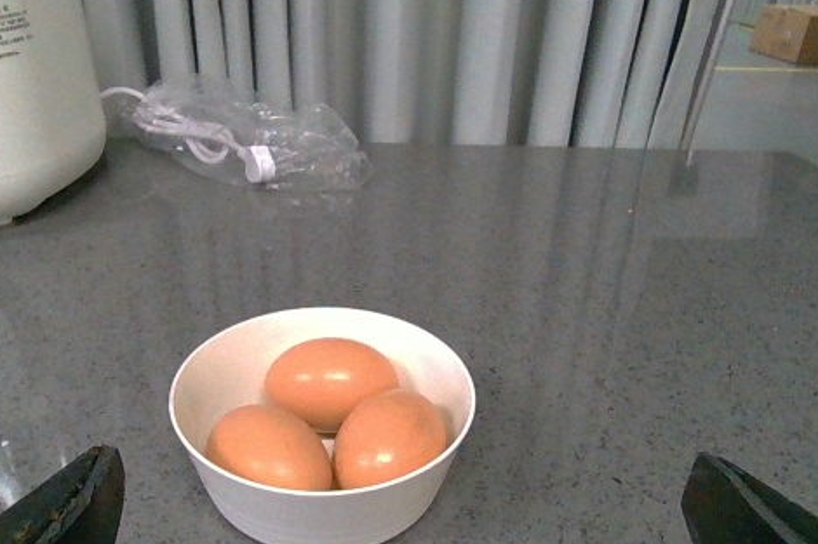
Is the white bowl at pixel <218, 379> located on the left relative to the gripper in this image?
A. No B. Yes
B. Yes
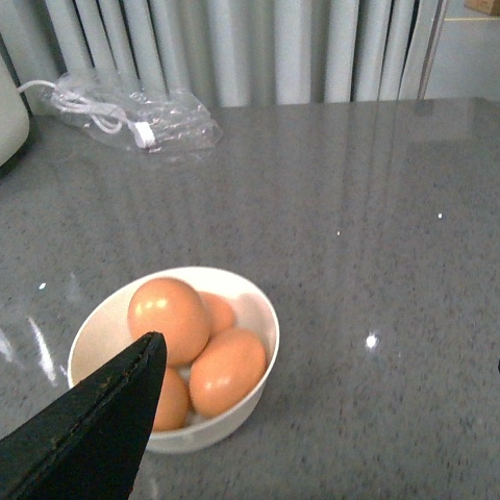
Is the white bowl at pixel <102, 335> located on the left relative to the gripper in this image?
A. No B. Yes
B. Yes
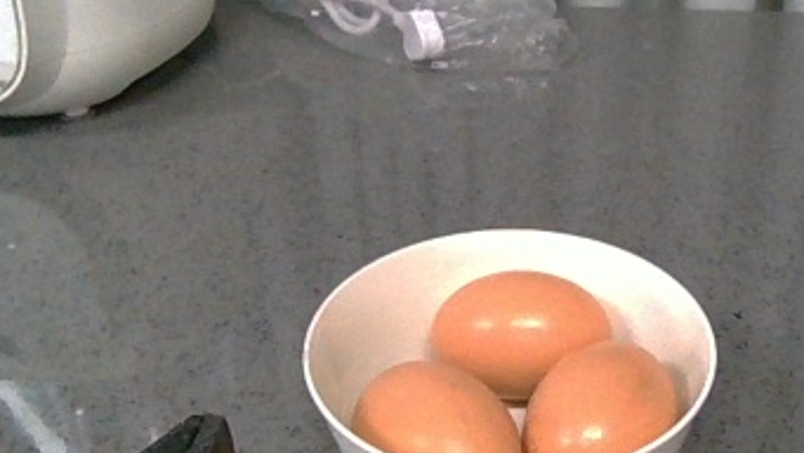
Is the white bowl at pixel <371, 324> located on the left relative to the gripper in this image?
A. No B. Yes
B. Yes
